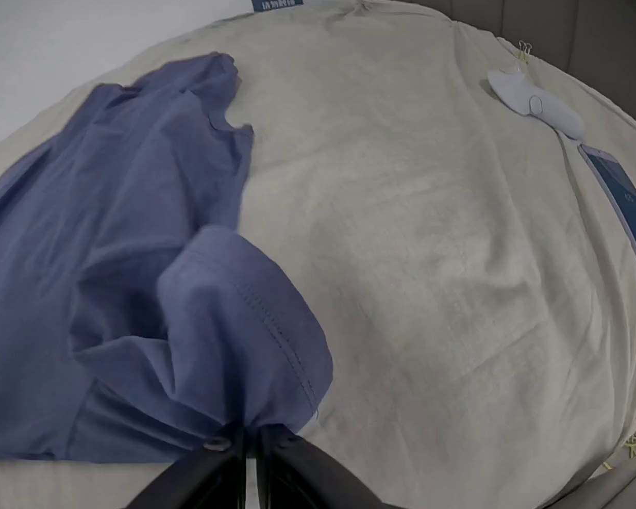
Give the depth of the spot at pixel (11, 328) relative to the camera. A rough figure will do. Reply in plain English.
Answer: The estimated depth of the spot at pixel (11, 328) from the camera is 14 cm.
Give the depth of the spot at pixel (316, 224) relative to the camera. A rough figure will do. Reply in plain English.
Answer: The estimated depth of the spot at pixel (316, 224) from the camera is 18 cm.
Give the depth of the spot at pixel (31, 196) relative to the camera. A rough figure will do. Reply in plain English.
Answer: The estimated depth of the spot at pixel (31, 196) from the camera is 23 cm.
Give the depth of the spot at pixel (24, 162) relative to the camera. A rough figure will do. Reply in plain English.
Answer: The estimated depth of the spot at pixel (24, 162) from the camera is 29 cm.
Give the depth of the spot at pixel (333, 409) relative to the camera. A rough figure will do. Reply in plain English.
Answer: The estimated depth of the spot at pixel (333, 409) from the camera is 12 cm.
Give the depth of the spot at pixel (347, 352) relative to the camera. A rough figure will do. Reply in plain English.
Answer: The estimated depth of the spot at pixel (347, 352) from the camera is 14 cm.
